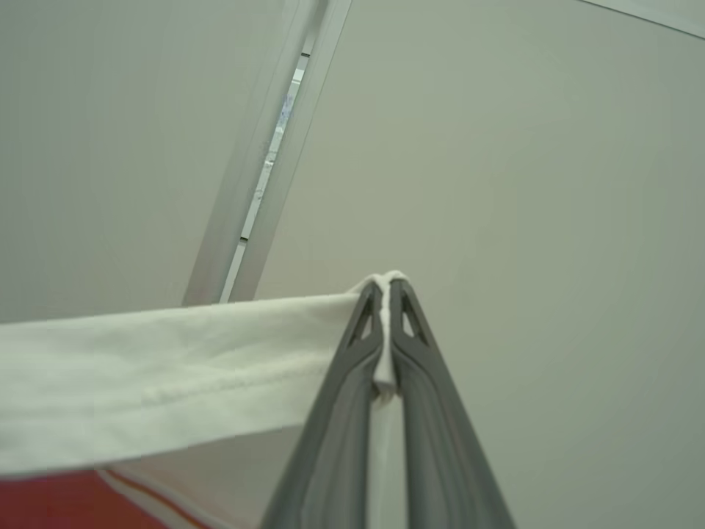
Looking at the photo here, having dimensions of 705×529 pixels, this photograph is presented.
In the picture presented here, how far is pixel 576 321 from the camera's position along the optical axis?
18.49 inches

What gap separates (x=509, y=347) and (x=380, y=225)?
240mm

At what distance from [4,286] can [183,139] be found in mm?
315

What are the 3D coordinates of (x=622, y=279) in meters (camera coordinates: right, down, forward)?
(0.369, 0.021, 0.469)

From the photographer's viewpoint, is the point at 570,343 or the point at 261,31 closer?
the point at 570,343

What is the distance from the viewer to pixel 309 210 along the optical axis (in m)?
0.503

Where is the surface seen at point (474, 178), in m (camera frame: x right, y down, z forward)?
(0.168, -0.119, 0.491)

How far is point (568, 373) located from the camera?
466 millimetres

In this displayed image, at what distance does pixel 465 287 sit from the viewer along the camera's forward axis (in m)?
0.483

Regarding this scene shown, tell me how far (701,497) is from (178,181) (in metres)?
0.826

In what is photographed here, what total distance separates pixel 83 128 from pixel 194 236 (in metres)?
0.223

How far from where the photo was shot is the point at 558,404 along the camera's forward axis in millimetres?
464

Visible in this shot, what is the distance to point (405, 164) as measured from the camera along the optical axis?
498 millimetres

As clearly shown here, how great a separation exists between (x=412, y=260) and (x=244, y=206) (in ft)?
0.792

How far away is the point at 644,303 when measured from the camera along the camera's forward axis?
465 millimetres

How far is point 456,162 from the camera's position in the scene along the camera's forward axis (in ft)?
1.621

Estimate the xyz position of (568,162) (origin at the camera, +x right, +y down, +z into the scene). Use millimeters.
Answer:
(300, -143, 484)

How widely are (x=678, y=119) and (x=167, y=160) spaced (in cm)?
72.6

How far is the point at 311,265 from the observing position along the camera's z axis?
1.633 ft

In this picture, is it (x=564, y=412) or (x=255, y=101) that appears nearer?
(x=564, y=412)
